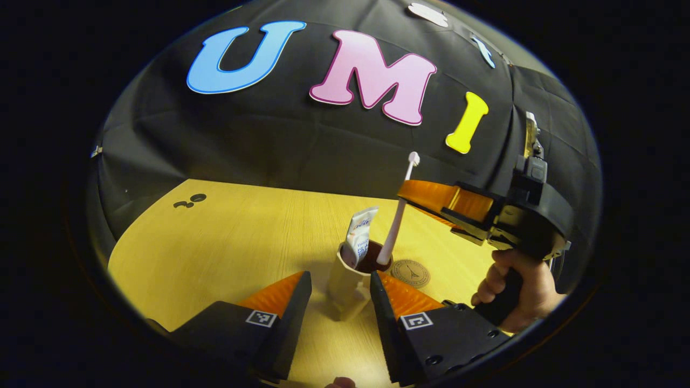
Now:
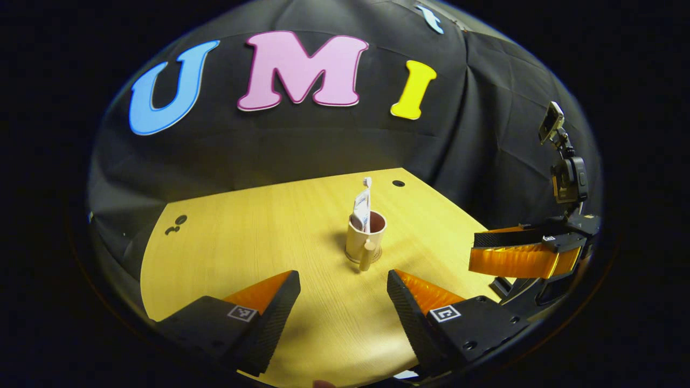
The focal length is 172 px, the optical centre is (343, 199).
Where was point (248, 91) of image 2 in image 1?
[324, 81]
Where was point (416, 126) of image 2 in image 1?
[463, 161]
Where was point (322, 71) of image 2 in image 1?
[396, 83]
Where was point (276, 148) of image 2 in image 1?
[332, 150]
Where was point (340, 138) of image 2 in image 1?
[397, 156]
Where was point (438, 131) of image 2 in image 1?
[480, 169]
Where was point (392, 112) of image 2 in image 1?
[447, 142]
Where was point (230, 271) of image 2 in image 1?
[241, 270]
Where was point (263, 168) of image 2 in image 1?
[310, 169]
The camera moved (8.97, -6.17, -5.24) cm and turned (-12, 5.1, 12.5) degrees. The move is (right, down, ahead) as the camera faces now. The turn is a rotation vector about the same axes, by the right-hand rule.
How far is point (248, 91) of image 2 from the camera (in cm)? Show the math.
Match in image 1: (324, 81)
Lens distortion: too large to triangulate
Estimated depth: about 31.3 cm
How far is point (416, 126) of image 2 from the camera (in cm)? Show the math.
Match in image 1: (463, 161)
Lens distortion: too large to triangulate
Estimated depth: about 61.3 cm
